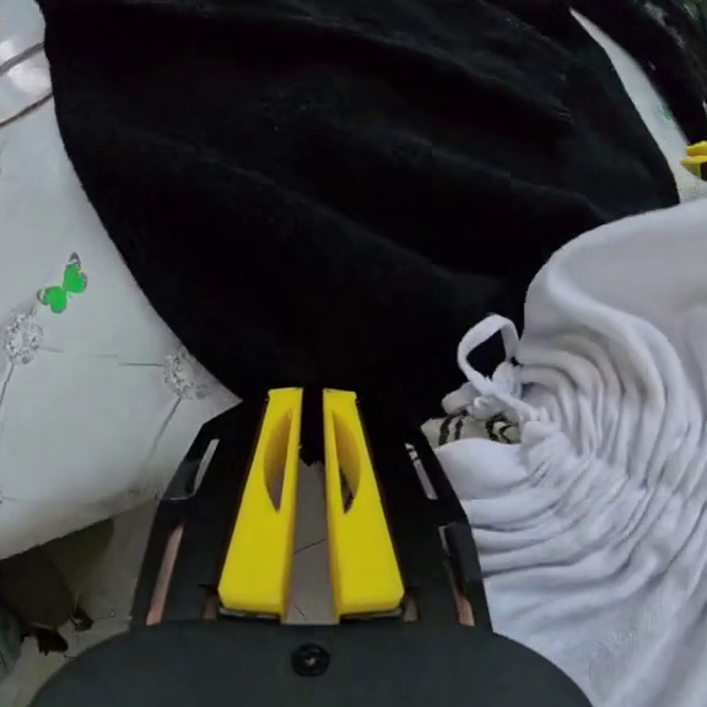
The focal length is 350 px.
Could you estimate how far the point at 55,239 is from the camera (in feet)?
0.749

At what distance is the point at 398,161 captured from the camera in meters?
0.256

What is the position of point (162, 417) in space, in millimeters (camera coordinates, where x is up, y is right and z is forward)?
(-51, -158, 255)

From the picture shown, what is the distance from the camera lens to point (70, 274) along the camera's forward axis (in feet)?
0.763

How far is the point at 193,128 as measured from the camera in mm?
236

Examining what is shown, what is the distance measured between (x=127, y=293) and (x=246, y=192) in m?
0.129

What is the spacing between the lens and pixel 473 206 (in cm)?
26.6

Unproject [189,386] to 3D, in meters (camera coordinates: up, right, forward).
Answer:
(-0.025, -0.133, 0.260)

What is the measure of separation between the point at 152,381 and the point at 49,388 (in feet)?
0.331

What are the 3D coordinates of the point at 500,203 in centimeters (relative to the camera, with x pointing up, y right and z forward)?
(12.7, 12.3, 26.4)

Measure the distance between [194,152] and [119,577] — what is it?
5.571ft

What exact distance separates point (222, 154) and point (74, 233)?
15.0cm

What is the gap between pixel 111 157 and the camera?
0.222m

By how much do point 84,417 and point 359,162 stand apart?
1.020ft

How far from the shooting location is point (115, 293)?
24.4 centimetres

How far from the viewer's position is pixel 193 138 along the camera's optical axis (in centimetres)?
23.6

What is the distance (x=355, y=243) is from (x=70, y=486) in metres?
0.330

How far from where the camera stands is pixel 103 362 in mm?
239
